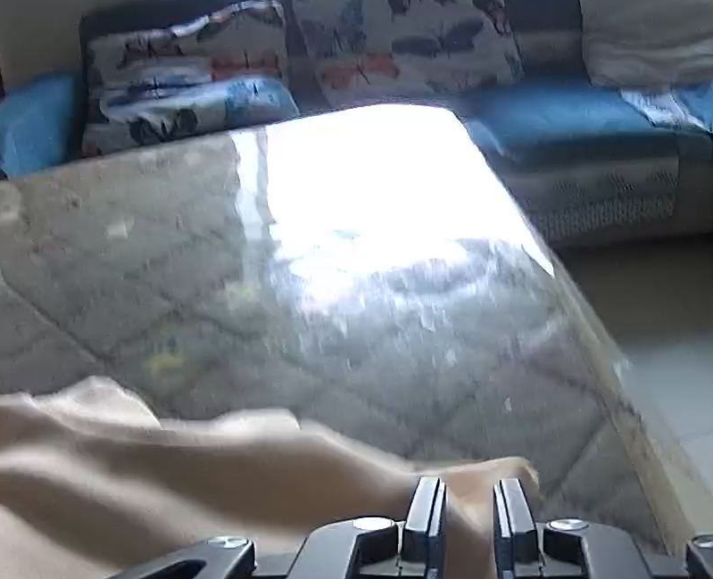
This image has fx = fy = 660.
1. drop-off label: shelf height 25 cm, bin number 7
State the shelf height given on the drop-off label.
25 cm
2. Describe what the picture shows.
A gripper is positioned at the edge of a crumpled piece of tan fabric lying on a glossy, light-reflecting surface, with blue and grey seating in the background.
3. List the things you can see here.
A beige cloth, a table with a shiny cover, a sofa with cushions, a tiled floor and the gripper's jaws.
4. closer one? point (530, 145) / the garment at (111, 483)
the garment at (111, 483)
